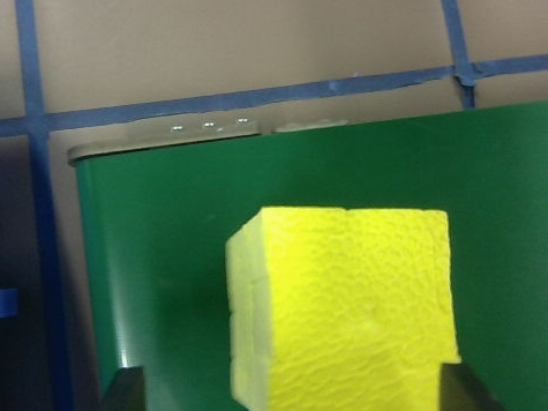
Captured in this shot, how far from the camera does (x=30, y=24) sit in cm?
29.1

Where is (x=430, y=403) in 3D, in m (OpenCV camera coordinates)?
(0.047, 0.059, 0.163)

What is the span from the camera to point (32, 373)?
0.271 m

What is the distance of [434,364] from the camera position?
0.165m

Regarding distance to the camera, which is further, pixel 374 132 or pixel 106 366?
pixel 374 132

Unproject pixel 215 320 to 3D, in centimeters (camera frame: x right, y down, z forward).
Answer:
(-2.4, 4.6, 21.6)

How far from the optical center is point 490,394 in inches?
5.06

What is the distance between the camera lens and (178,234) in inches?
8.58

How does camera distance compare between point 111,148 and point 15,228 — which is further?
point 15,228

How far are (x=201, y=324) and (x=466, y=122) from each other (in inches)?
5.62

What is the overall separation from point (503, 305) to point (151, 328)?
0.477 ft

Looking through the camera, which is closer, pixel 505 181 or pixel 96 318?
pixel 96 318

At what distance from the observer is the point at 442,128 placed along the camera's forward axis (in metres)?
0.235

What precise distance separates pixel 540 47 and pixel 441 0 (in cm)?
6.6

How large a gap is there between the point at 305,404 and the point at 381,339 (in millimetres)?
30

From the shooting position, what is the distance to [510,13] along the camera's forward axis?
0.324 metres

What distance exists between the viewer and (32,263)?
0.277m

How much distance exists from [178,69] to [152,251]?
0.125 m

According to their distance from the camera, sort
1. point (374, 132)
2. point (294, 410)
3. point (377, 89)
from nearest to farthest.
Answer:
point (294, 410) < point (374, 132) < point (377, 89)

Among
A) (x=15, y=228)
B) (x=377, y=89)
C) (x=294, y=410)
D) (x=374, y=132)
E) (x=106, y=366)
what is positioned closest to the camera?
(x=294, y=410)

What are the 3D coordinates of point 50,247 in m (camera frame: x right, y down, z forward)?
(-0.118, 0.022, 0.278)

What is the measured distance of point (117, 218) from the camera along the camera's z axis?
21.6 cm

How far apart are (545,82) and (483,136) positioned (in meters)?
0.117
